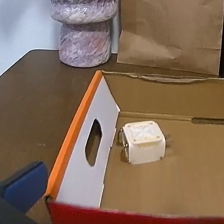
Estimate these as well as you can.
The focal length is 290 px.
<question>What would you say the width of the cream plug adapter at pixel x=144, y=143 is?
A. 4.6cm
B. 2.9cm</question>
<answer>A</answer>
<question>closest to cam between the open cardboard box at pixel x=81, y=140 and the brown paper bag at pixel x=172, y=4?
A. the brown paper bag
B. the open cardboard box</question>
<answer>B</answer>
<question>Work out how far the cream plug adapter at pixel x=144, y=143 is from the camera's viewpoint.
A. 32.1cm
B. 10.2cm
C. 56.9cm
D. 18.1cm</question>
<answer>A</answer>
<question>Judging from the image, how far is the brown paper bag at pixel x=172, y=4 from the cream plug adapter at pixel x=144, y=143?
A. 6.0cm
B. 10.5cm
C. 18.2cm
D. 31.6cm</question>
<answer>D</answer>
